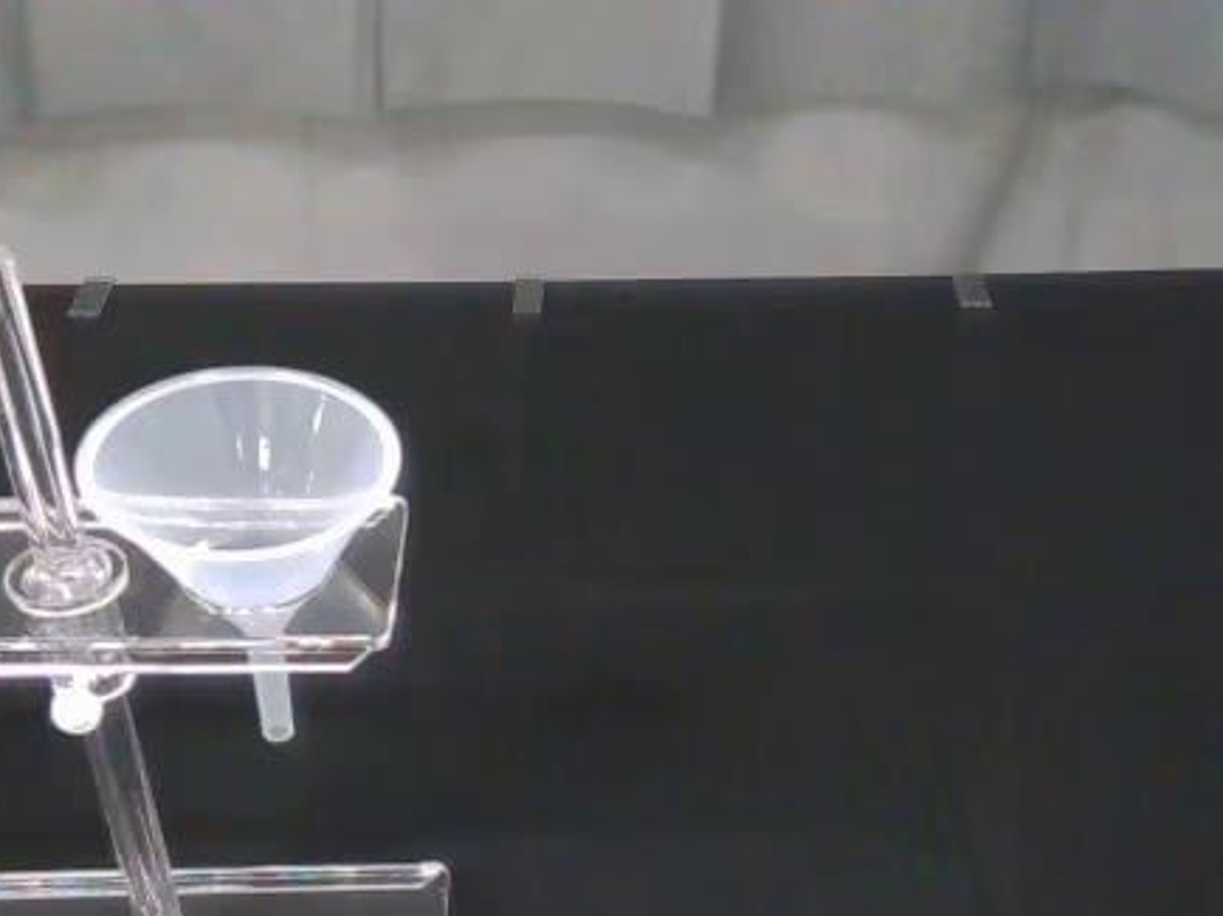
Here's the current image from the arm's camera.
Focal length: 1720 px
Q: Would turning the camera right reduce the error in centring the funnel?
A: no
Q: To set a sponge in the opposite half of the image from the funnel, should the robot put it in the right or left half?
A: right
